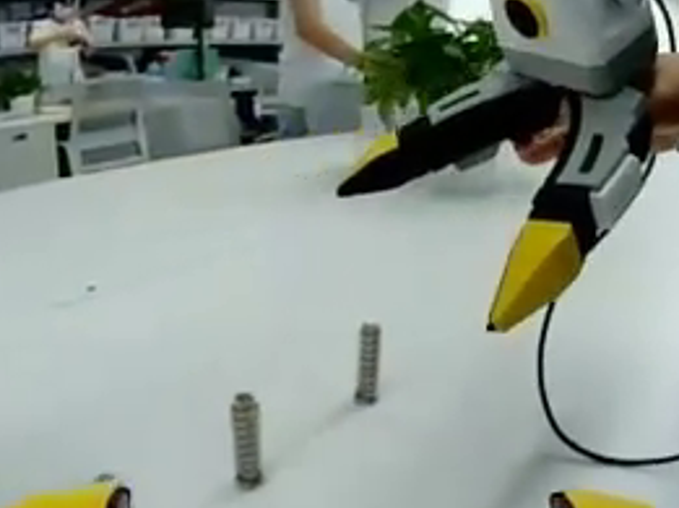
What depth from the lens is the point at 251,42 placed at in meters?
6.197

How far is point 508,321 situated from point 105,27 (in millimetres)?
5837

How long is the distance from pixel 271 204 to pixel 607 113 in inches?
26.39

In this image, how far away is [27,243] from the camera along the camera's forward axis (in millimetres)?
667

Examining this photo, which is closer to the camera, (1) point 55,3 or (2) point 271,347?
(2) point 271,347

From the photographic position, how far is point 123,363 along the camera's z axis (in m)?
0.403

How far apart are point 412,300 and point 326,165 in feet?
2.302

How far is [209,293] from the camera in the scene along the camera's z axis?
53.7 cm

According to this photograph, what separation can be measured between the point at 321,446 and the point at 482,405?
0.384 feet

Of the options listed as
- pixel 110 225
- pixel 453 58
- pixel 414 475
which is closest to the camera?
pixel 414 475

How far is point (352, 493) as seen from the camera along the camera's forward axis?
0.283 meters

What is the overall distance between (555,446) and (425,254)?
36.1 centimetres

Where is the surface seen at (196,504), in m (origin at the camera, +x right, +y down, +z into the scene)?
(-0.078, 0.135, 0.270)

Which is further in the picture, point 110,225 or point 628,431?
point 110,225

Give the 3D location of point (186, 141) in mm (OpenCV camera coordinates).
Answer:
(-852, -616, 2930)

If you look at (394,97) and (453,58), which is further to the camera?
(394,97)

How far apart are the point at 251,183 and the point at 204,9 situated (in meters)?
3.594

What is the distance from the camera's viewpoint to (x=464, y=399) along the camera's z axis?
369 mm

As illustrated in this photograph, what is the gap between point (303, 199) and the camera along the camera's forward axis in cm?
89.1

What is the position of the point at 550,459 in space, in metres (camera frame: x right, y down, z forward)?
(0.128, 0.126, 0.302)

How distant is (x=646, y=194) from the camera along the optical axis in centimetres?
101.0

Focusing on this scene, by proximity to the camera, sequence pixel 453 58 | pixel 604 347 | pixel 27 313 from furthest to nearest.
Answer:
pixel 453 58, pixel 27 313, pixel 604 347

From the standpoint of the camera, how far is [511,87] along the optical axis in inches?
11.18
